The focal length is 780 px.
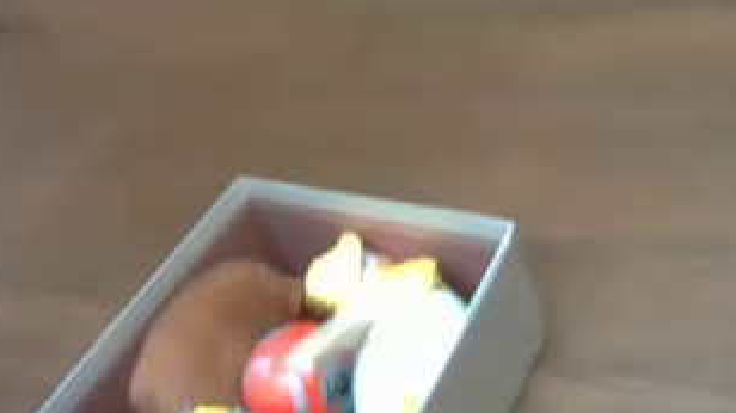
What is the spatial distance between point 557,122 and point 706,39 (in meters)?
0.142

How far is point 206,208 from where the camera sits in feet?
2.113

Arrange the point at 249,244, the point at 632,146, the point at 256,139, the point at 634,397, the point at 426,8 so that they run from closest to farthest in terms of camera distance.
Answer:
the point at 634,397 < the point at 249,244 < the point at 632,146 < the point at 256,139 < the point at 426,8

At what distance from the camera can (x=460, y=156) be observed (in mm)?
583

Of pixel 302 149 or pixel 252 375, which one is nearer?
pixel 252 375

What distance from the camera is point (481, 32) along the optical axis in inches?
27.59

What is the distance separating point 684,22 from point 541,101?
141mm

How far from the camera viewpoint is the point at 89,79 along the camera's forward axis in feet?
2.922

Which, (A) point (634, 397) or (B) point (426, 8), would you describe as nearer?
(A) point (634, 397)

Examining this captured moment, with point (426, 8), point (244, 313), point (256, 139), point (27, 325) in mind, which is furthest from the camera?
point (426, 8)

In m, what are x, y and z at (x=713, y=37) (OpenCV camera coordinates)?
(0.273, -0.135, 0.585)

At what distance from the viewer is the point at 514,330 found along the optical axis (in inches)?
15.51

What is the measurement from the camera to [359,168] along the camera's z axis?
2.017ft

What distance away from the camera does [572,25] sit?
662 mm

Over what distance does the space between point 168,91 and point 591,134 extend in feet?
1.472

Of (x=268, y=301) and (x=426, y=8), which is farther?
(x=426, y=8)

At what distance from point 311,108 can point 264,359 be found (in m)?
0.344

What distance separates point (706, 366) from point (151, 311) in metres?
0.303

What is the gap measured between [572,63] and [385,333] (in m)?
0.334

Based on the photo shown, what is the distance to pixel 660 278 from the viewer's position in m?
0.439

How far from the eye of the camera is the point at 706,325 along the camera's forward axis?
15.98 inches

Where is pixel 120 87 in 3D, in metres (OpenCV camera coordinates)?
(-0.254, -0.124, 0.855)

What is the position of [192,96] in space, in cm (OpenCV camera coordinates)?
(-16.7, -10.6, 78.8)
